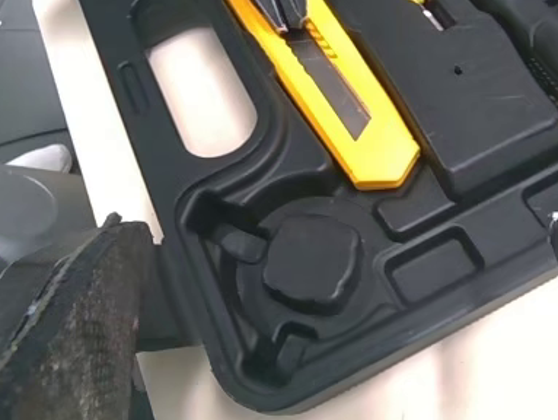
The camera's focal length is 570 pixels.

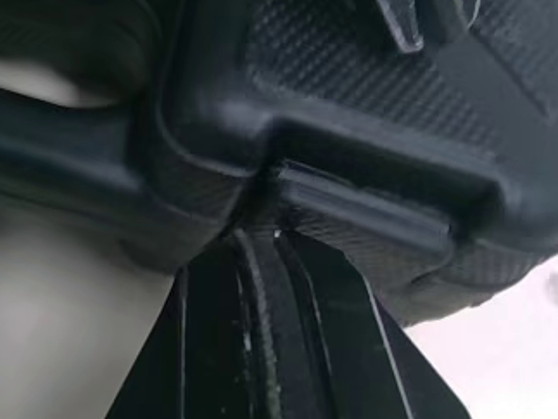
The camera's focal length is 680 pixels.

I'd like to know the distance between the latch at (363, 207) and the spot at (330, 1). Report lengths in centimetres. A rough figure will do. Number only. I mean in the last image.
3
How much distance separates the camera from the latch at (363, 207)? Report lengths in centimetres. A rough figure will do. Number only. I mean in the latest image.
9
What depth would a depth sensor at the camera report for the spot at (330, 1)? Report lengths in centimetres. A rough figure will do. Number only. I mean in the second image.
9
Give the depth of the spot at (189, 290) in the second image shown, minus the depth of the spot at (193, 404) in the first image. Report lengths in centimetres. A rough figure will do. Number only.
-10
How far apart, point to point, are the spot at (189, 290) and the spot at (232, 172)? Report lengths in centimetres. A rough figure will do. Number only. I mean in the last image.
2
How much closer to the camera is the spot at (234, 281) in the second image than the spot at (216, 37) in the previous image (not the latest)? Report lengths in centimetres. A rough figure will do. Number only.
15
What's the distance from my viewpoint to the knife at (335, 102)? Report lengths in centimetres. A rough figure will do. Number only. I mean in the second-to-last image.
18
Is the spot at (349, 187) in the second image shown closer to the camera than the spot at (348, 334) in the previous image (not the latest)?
Yes
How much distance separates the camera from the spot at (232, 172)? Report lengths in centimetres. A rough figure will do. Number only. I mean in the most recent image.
9
